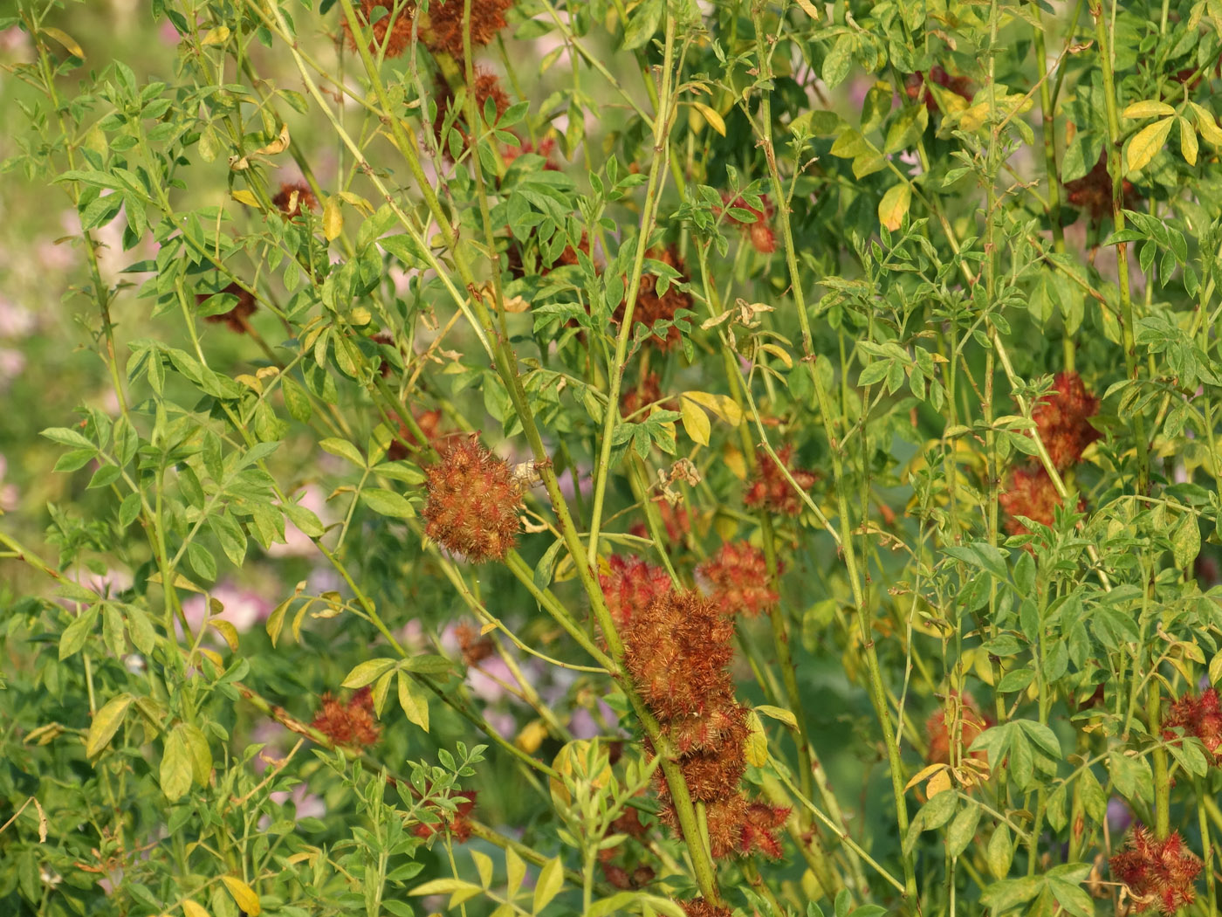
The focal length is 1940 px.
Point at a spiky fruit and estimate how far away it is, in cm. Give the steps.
Pixel: (472, 501)
Edges: (455, 437), (488, 559)
Size in the image = √((488 - 455)² + (559 - 437)²) = 126 px
Actual size ≈ 3.5 cm
Depth = focal length · actual size / size in the image = 1940 · 3.5 / 126 = 53.9 cm
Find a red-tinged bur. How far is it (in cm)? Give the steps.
Pixel: (680, 654)
Edges: (672, 592), (687, 715)
Size in the image = √((687 - 672)² + (715 - 592)²) = 124 px
Actual size ≈ 3.3 cm
Depth = focal length · actual size / size in the image = 1940 · 3.3 / 124 = 51.6 cm
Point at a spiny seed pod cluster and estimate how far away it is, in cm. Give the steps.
Pixel: (694, 703)
Edges: (641, 561), (748, 852)
Size in the image = √((748 - 641)² + (852 - 561)²) = 310 px
Actual size ≈ 8.4 cm
Depth = focal length · actual size / size in the image = 1940 · 8.4 / 310 = 52.6 cm
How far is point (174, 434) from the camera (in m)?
0.537
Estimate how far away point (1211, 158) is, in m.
0.661
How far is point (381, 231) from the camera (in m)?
0.567
